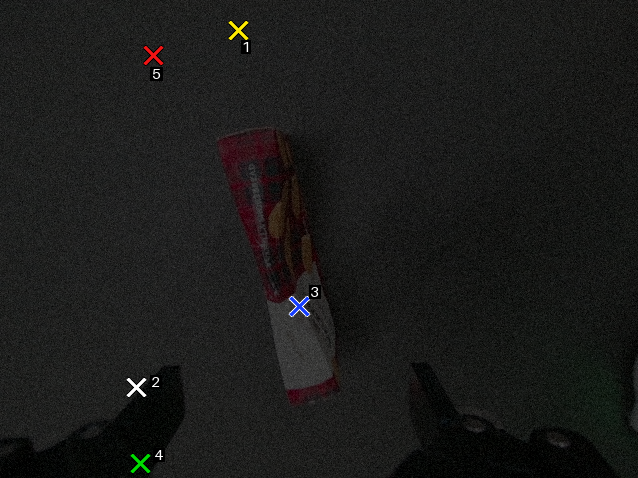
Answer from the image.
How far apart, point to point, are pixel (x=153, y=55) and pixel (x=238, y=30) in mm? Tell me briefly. I get 79 millimetres.
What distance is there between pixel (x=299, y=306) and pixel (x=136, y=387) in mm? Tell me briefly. Looks like 241 millimetres.
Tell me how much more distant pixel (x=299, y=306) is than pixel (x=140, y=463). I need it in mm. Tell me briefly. Looks like 201 millimetres.
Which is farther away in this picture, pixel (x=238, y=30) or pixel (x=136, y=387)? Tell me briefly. That's pixel (x=136, y=387).
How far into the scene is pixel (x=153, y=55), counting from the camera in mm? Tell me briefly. Maybe 344 millimetres.
